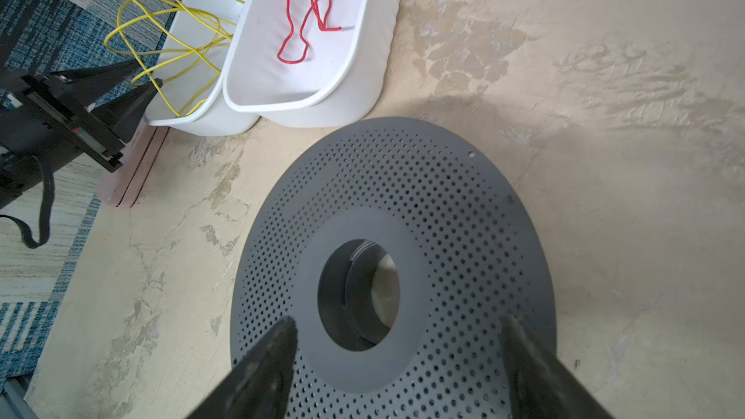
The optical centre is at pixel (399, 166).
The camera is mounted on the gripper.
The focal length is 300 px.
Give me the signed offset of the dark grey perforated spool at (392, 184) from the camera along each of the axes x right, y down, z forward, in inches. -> -0.1, 0.3, 6.8
